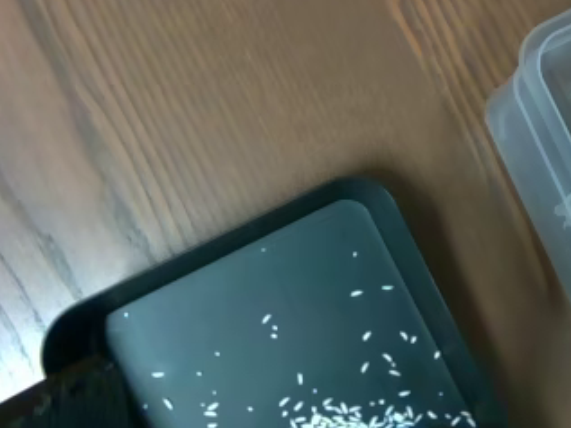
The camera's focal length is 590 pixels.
(1) Looking at this photo, what's the depth of the black tray at (285, 304)? No need to be exact.
Solution: 341 millimeters
(2) Range to the point at (62, 103)? No need to be exact.
Solution: 353 millimeters
(3) Need depth of the point at (254, 166) from the camera. No need to be exact.
Solution: 350 millimeters
(4) Estimate how far the point at (341, 274) lies from the black tray at (285, 304) in the physical scene. No need to be exact.
Solution: 36 millimeters
(5) the depth at the point at (418, 146)? No need to be exact.
Solution: 349 millimeters
